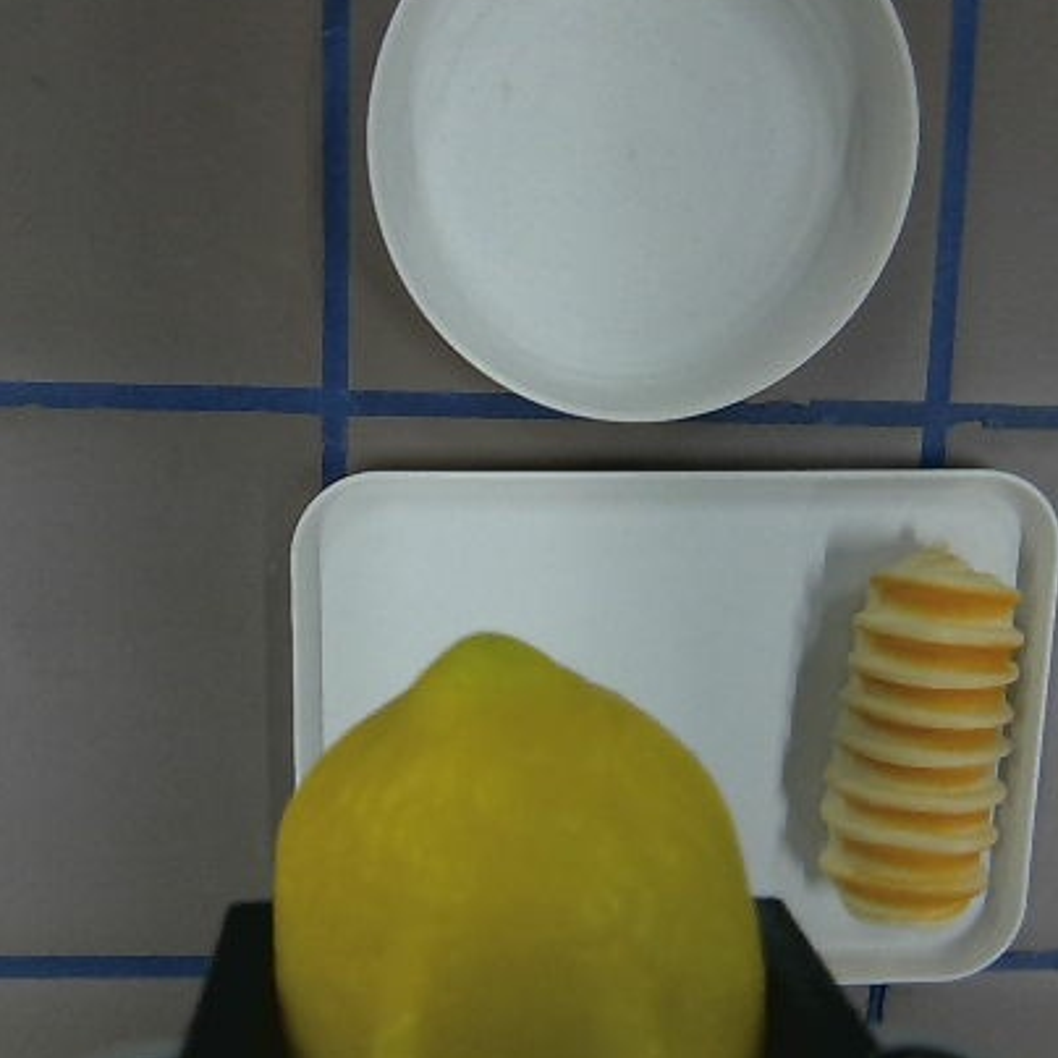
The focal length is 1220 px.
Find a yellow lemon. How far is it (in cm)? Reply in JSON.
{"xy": [522, 957], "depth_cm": 12.7}
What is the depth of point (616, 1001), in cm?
12.6
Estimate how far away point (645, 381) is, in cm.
46.5
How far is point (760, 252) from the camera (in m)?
0.464
